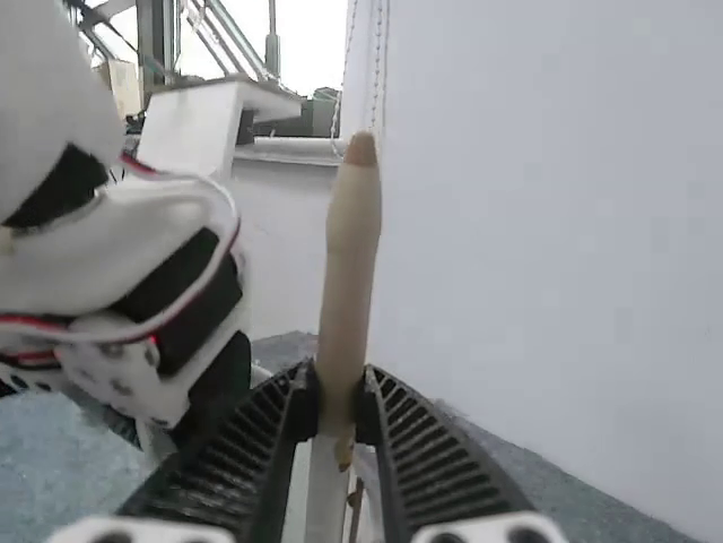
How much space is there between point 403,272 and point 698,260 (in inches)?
11.15

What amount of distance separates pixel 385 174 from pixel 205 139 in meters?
0.438

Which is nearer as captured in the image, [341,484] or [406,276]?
[341,484]

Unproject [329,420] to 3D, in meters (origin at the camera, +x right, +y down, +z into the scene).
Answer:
(-0.010, 0.036, 0.122)

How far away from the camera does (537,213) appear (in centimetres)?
45.0

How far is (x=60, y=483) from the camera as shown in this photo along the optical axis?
387 mm

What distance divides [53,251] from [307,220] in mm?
578

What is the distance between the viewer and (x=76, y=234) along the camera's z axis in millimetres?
112

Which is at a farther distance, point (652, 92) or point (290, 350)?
point (290, 350)

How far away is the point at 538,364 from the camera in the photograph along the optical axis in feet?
1.495

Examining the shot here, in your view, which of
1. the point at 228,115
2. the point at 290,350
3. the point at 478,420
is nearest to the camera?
the point at 228,115

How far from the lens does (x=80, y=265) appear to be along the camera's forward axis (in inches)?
4.36

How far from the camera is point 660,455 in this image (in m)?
0.387

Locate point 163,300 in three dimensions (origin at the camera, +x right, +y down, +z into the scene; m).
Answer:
(-0.048, 0.006, 0.117)

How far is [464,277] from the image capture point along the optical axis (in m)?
0.507

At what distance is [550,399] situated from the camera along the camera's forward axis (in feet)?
1.471

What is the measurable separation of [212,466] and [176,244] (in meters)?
0.057

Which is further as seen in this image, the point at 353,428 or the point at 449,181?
the point at 449,181

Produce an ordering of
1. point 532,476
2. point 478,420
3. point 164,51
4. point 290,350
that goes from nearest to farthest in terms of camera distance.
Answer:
1. point 532,476
2. point 478,420
3. point 290,350
4. point 164,51

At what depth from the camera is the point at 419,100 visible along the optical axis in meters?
0.541

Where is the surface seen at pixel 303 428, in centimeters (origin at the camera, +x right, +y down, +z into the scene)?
(-1.5, 3.5, 11.3)

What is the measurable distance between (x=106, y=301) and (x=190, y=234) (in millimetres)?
25

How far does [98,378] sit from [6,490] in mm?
365
